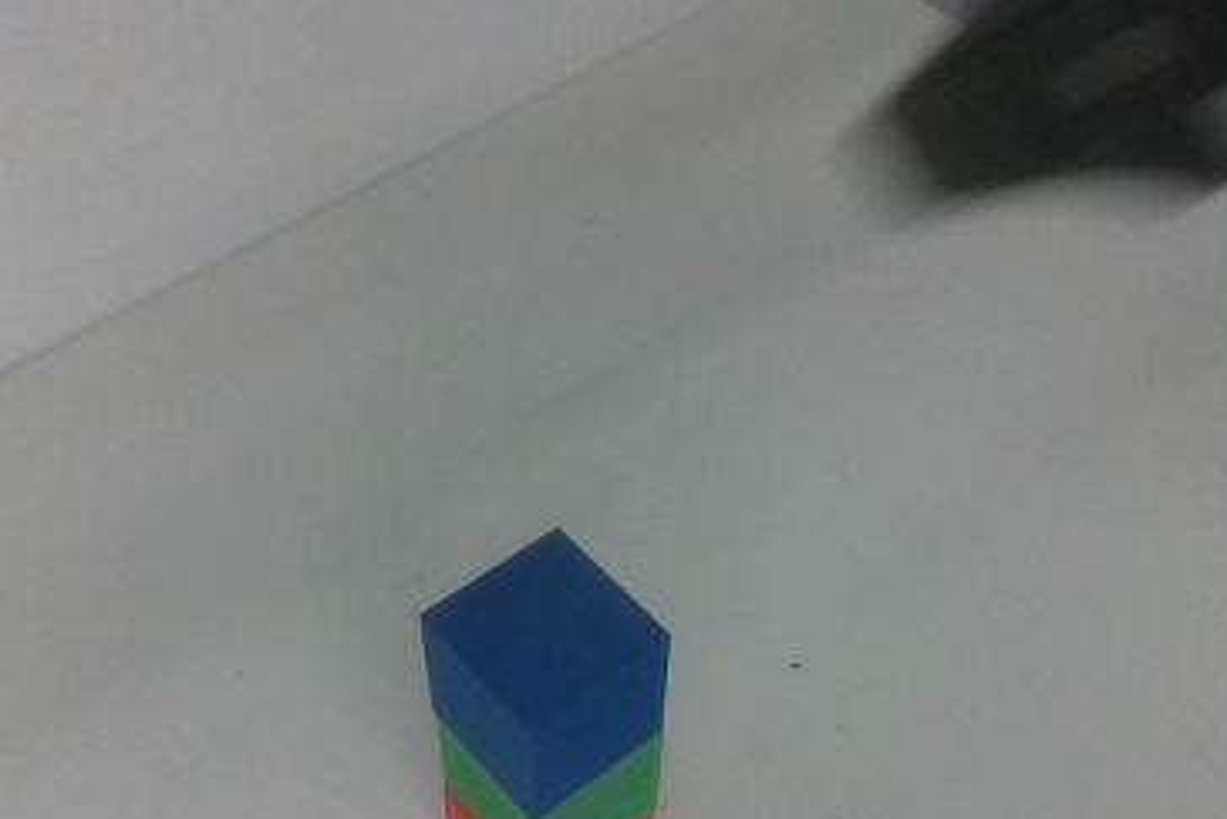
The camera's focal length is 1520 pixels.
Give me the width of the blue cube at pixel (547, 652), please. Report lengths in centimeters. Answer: About 6.6 cm, judging by the image.
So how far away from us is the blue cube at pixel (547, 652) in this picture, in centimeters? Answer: The blue cube at pixel (547, 652) sits about 41.8 cm away.
